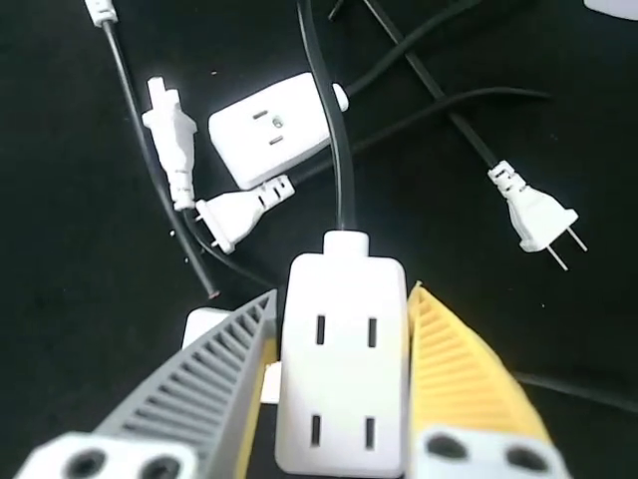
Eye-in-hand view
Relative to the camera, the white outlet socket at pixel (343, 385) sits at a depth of 0.11 m.
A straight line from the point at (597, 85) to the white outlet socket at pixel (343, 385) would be 0.18 m long.
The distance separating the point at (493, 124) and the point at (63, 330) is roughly 0.20 m.
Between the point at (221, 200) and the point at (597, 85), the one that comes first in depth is the point at (221, 200).
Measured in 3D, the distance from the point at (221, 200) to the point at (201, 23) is 0.08 m.
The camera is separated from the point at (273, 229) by 0.18 m.
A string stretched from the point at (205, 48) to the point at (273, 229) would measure 0.08 m.
